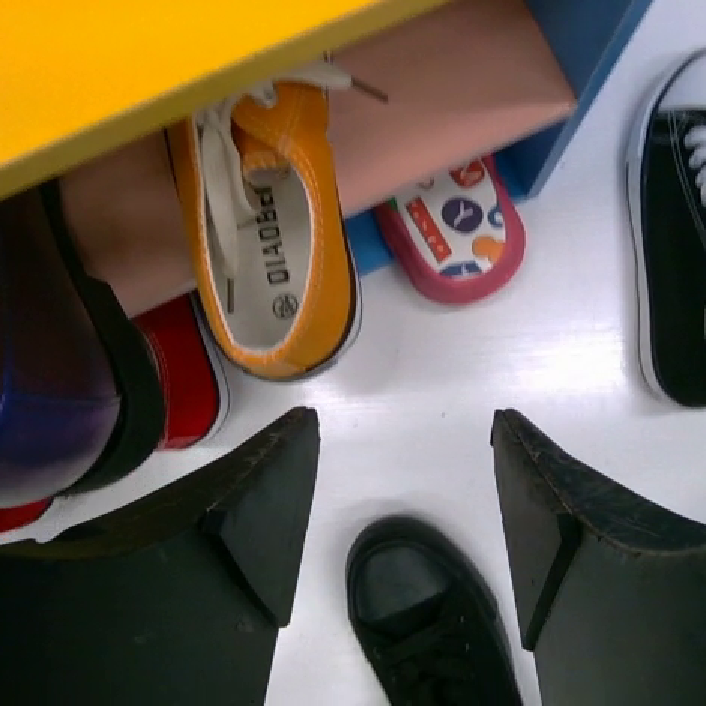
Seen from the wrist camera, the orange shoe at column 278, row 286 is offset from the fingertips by 0.06m left.
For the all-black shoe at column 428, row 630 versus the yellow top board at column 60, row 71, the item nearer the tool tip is the yellow top board.
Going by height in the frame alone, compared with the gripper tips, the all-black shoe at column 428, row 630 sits lower.
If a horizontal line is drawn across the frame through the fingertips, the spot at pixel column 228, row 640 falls below it.
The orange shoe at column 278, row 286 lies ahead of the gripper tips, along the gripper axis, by 0.10m.
